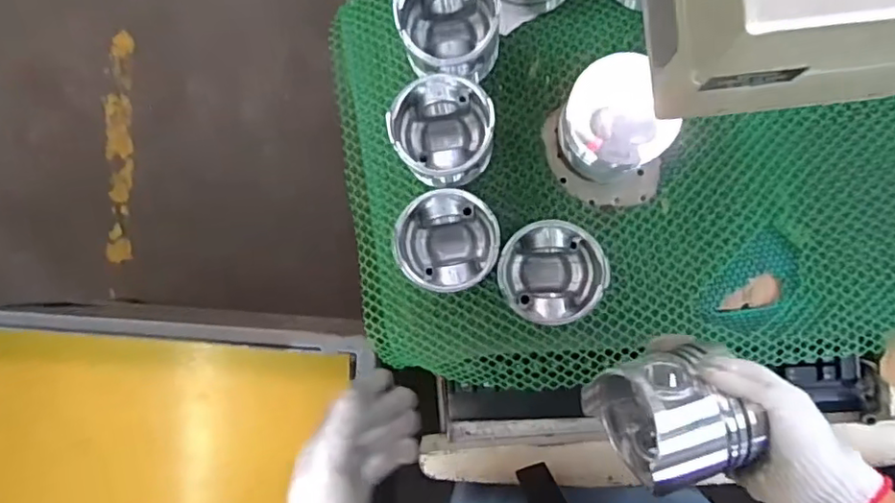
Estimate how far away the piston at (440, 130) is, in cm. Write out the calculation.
Opposite edges: (440, 73), (440, 187)
Physical size ≈ 10.6 cm
Size in the image = 187 - 73 = 114 px
Focal length ≈ 600 px
Depth = focal length · physical size / size in the image = 600 · 10.6 / 114 = 55.8 cm
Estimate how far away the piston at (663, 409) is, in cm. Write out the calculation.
Opposite edges: (587, 415), (729, 351)
Physical size ≈ 11.0 cm
Size in the image = √((729 - 587)² + (415 - 351)²) = 156 px
Depth = focal length · physical size / size in the image = 600 · 11.0 / 156 = 42.3 cm
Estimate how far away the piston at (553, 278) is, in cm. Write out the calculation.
Opposite edges: (496, 272), (610, 272)
Physical size ≈ 10.4 cm
Size in the image = 610 - 496 = 114 px
Depth = focal length · physical size / size in the image = 600 · 10.4 / 114 = 54.7 cm
